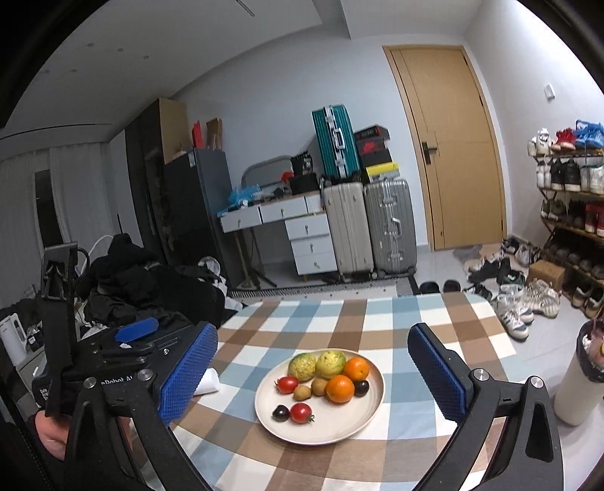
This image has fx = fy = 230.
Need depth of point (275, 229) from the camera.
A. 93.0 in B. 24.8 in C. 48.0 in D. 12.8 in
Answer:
A
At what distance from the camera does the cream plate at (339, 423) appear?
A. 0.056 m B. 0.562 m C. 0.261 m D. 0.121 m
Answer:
C
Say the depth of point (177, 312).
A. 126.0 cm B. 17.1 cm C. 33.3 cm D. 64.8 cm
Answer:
D
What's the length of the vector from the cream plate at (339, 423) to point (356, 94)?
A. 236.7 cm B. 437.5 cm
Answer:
A
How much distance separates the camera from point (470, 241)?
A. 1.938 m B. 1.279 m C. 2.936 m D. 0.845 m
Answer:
A
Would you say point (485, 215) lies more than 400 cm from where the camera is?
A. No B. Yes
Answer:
A
